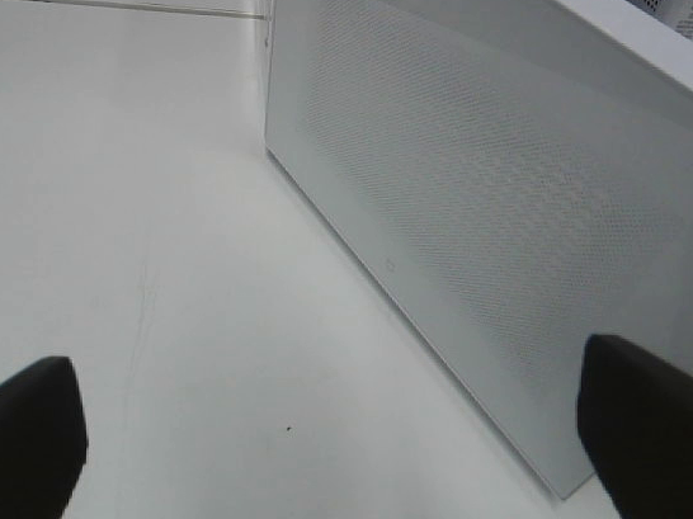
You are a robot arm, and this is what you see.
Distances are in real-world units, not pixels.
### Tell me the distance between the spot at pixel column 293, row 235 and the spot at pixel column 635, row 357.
0.343 m.

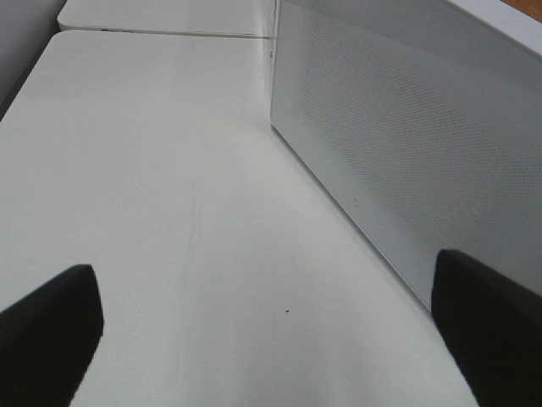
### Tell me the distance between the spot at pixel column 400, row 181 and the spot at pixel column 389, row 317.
0.115 m.

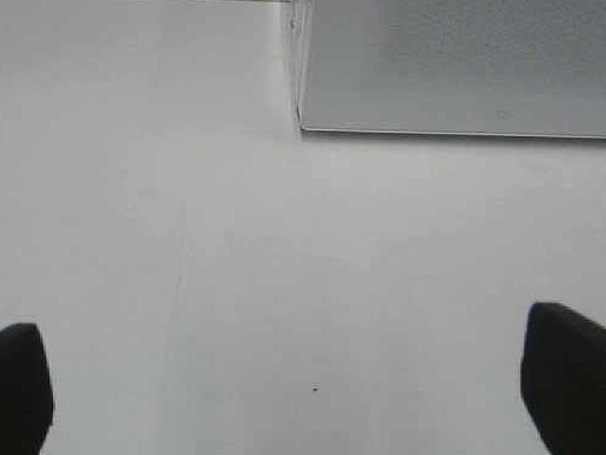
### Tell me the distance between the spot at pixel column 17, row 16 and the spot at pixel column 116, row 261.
0.353 m.

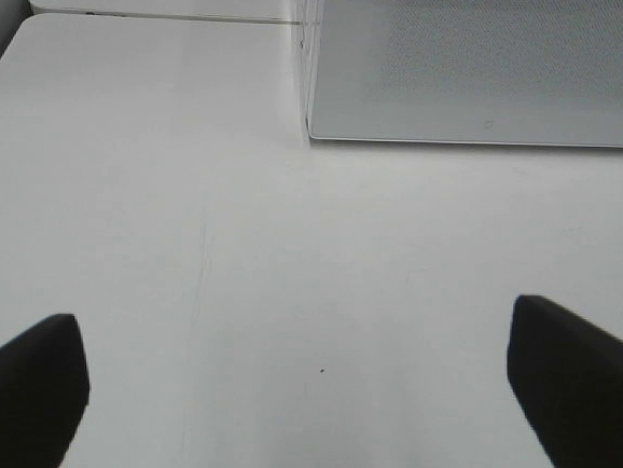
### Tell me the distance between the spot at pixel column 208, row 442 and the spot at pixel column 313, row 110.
0.265 m.

